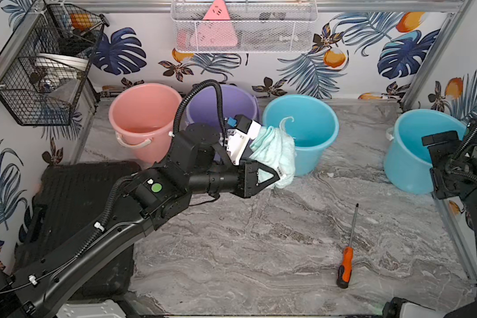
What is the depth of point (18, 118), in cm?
78.7
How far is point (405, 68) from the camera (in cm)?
117.5
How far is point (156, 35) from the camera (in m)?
1.047
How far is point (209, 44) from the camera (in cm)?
91.9
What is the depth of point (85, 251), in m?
0.435
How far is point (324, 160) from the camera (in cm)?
107.3
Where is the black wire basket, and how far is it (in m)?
(40, 78), 0.850 m
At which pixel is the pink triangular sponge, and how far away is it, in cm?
(215, 29), 92.4 cm
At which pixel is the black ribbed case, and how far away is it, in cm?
(67, 199), 89.6 cm
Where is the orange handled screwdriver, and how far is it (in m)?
(343, 278), 0.819 m
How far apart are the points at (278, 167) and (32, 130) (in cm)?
73.1
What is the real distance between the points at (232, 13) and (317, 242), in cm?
68.6
